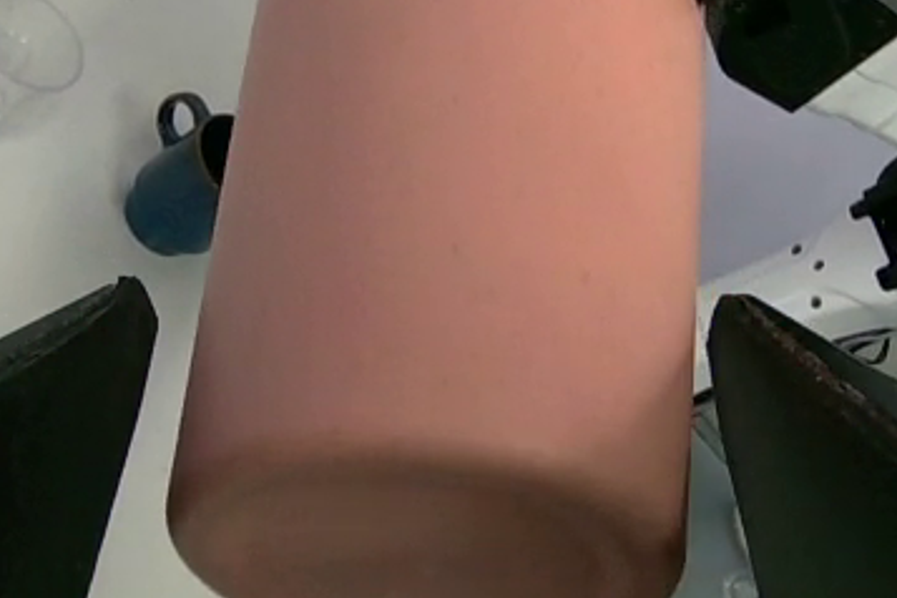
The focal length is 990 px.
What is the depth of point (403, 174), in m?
0.119
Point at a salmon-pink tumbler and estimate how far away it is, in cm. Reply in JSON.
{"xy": [433, 461], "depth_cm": 10.4}
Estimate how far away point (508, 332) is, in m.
0.110
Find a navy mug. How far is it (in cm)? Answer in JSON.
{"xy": [172, 204], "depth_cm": 56.0}
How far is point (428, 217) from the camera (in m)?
0.115
